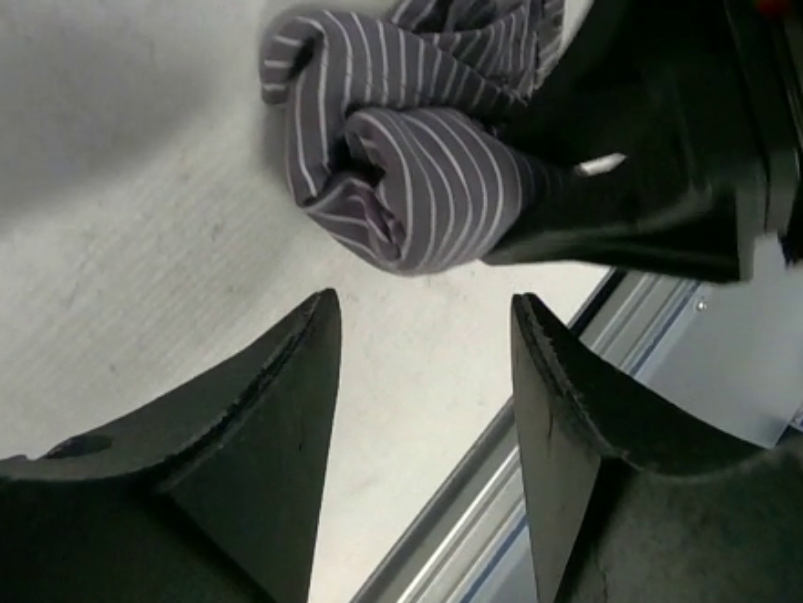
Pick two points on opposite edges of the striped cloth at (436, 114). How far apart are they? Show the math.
Real size ≈ 7.9 cm
Edges: (399, 2), (483, 252)
Size in pixels = √((483 − 399)² + (252 − 2)²) = 264 px
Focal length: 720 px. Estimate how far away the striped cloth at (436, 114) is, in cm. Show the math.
Depth = focal length × real size / size in pixels = 720 × 7.9 / 264 = 21.5 cm
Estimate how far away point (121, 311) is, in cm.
18.8
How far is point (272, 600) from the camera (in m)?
0.091
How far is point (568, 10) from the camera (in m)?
0.271
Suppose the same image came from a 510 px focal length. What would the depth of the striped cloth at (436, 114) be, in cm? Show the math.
Depth = focal length × real size / size in pixels = 510 × 7.9 / 264 = 15.3 cm
